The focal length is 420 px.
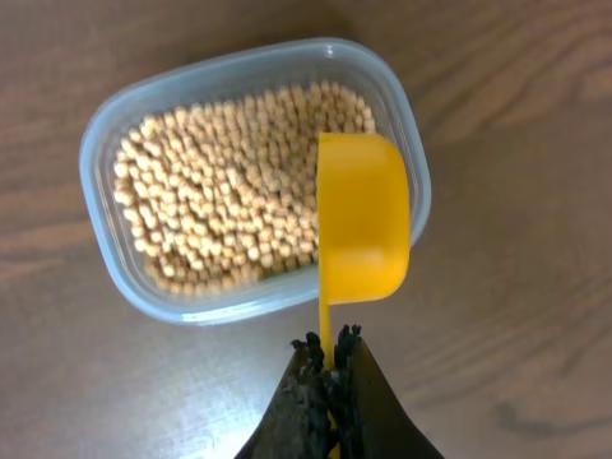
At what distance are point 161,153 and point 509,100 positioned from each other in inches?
9.17

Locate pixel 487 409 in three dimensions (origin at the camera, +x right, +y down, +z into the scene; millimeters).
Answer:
(124, 123, 276)

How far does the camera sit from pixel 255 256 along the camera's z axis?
21.4 centimetres

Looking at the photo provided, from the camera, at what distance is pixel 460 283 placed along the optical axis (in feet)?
0.910

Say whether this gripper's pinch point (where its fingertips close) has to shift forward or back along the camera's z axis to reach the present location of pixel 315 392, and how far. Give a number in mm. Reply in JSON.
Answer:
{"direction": "back", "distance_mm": 25}

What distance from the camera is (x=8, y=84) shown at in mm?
259

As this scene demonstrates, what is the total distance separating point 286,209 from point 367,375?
0.146 meters

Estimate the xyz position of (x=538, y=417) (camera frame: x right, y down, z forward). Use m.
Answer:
(0.161, 0.130, 0.279)

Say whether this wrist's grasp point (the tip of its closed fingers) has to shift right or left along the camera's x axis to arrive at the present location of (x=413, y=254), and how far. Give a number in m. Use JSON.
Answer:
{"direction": "right", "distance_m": 0.070}

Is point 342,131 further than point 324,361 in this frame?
Yes

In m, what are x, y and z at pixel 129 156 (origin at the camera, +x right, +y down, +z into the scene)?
(-0.086, -0.036, 0.203)

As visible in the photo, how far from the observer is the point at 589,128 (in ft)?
0.940

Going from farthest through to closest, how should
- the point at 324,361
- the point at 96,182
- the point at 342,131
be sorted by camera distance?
the point at 342,131 → the point at 96,182 → the point at 324,361

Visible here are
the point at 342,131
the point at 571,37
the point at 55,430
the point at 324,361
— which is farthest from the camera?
the point at 571,37

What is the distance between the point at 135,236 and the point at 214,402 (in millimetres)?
125

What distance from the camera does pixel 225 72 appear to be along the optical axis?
0.199 meters

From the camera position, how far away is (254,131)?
22.4cm

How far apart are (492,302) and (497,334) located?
0.022 m

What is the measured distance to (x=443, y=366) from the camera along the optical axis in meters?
0.275

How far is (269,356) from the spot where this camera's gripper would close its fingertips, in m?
0.181

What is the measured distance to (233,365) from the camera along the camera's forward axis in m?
0.266

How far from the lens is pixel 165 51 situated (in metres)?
0.266

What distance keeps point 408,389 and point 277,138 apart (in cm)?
18.4

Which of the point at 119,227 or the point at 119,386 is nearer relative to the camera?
the point at 119,227

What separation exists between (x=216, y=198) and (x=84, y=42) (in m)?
0.143

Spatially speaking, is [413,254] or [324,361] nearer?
[324,361]

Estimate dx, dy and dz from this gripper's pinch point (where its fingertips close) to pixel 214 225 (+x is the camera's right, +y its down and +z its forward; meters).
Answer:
(-0.050, -0.037, 0.125)
